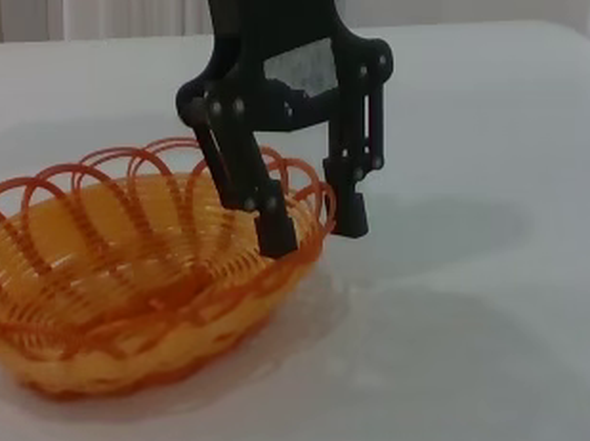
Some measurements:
For this image, determine the depth of the spot at column 533, row 62. (Unit: millimeters) No need to be exact.
Answer:
821 mm
How do the spot at column 243, row 54 and the spot at column 367, row 273 compare, which is closer to the camera?
Answer:
The spot at column 243, row 54
From this vantage point, how far off is the spot at column 167, row 251, in millimeters? No need to be exact.
Answer:
511 mm
The spot at column 554, row 94 is how far from the camera, in millimeters? No need to be exact.
Answer:
759 mm
700 mm: is the spot at column 476, row 384 farther than that from the camera? Answer yes or no.
Answer:
No
